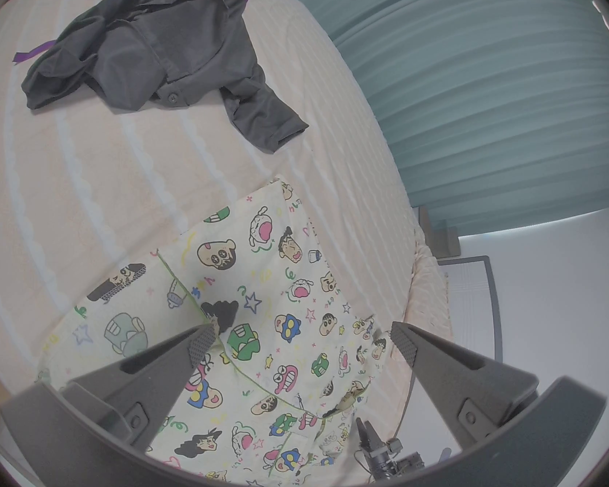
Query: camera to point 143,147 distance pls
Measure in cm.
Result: 16.0 cm
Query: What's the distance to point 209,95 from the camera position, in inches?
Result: 8.8 in
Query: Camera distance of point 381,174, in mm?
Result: 724 mm
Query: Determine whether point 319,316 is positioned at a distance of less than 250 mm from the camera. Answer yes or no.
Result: no
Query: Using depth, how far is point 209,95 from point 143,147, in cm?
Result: 14.0 cm
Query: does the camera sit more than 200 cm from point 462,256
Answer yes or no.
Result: no
